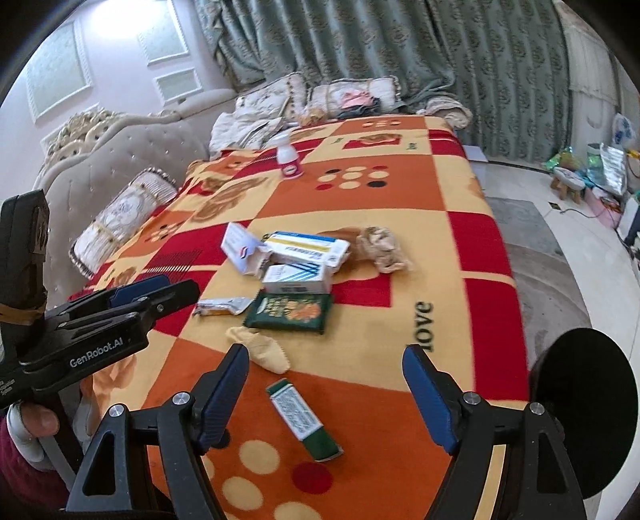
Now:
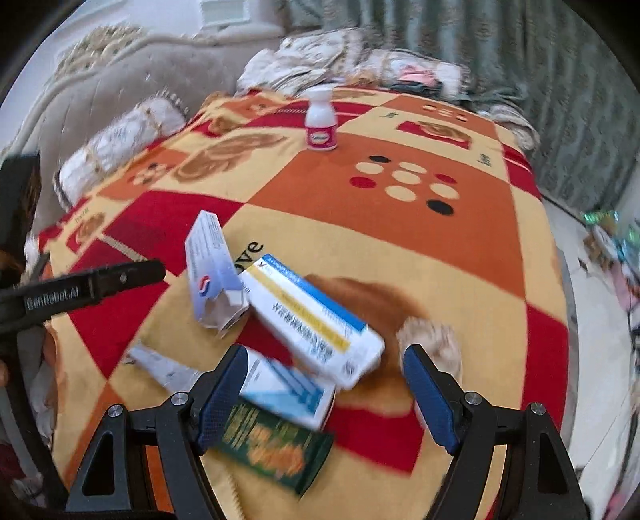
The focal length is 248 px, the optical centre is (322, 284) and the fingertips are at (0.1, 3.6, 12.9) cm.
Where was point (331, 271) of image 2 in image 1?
[314, 231]
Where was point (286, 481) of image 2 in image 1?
[312, 323]
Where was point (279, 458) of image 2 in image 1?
[305, 312]
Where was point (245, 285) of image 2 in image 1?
[268, 245]
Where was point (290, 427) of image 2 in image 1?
[308, 296]
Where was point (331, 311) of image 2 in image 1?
[317, 239]
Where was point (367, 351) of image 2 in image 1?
[340, 248]
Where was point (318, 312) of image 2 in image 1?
[310, 241]
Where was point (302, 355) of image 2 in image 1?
[305, 260]
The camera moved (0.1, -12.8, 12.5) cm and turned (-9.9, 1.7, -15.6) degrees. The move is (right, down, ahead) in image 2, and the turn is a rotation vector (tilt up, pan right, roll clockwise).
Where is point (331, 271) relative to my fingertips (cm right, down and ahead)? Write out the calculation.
In image 1: (314, 231)
Lens distortion: small
Without the rotation = (314, 231) rotated by (9.9, -1.7, 15.6) degrees = (327, 183)
Parallax in y = 183 - 271 = -88 px
Pixels from centre = 183 - 284 = -101 px
Depth = (focal length * move down - pixels from centre * move ahead) / parallax = (248 * (-12.8) - (-101) * 12.5) / (-88) = (-3174.4 - (-1262.5)) / (-88) = -1911.9 / (-88) = 21.7 cm
Right of the camera = (x - centre x) * depth / focal length = (331 - 322) * 21.7 / 248 = 0.8 cm
Down from the camera = (y - centre y) * depth / focal length = (271 - 284) * 21.7 / 248 = -1.1 cm
From the fingertips = (right, down, depth) - fingertips = (0.8, -1.1, 21.7) - (0.1, 3.6, 12.9) = (0.7, -4.7, 8.8) cm
Between the fingers? no
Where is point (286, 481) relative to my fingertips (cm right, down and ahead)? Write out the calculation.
In image 1: (312, 323)
Lens distortion: too large to triangulate
Estimated depth: about 11.5 cm
Right of the camera: about -2.2 cm
Down from the camera: about 12.1 cm
From the fingertips = (right, down, depth) - fingertips = (-2.2, 12.1, 11.5) - (0.1, 3.6, 12.9) = (-2.3, 8.5, -1.4) cm
Between the fingers? no
